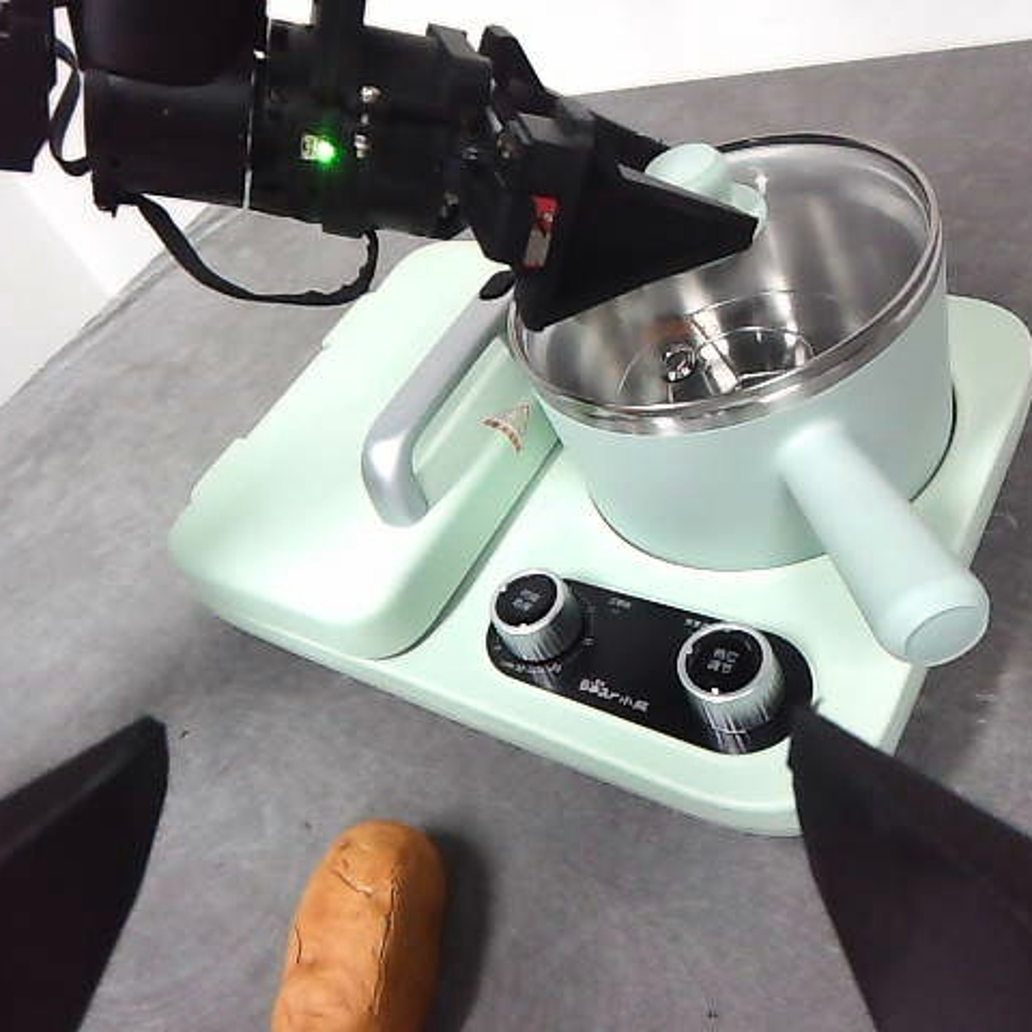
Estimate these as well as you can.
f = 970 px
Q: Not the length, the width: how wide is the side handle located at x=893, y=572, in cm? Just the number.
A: 2.9
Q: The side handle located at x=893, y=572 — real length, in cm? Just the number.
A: 8.6
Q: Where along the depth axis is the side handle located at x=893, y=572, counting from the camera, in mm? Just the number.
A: 276
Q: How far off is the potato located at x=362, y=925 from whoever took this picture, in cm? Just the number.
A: 35.3
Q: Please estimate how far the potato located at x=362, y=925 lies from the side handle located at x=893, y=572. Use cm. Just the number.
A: 22.1
